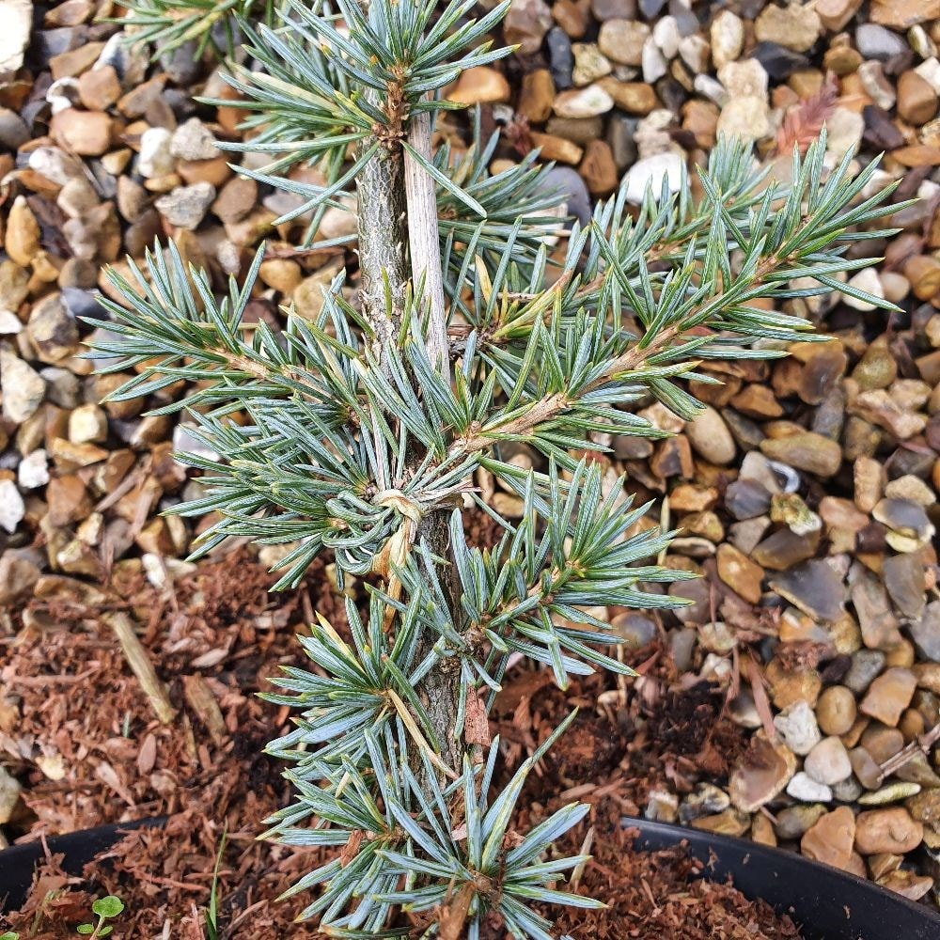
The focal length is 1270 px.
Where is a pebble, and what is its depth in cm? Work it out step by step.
Location: (806, 452)
Opposite edges: (760, 443), (841, 460)
Size in the image = √((841 - 760)² + (460 - 443)²) = 83 px
Physical size ≈ 2.8 cm
Depth = focal length · physical size / size in the image = 1270 · 2.8 / 83 = 42.8 cm
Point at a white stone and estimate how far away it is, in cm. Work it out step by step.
Location: (583, 102)
Opposite edges: (552, 106), (613, 99)
Size in the image = √((613 - 552)² + (106 - 99)²) = 61 px
Physical size ≈ 2.1 cm
Depth = focal length · physical size / size in the image = 1270 · 2.1 / 61 = 43.7 cm
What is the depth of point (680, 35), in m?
0.446
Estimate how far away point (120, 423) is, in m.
0.437
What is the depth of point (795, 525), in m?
0.417
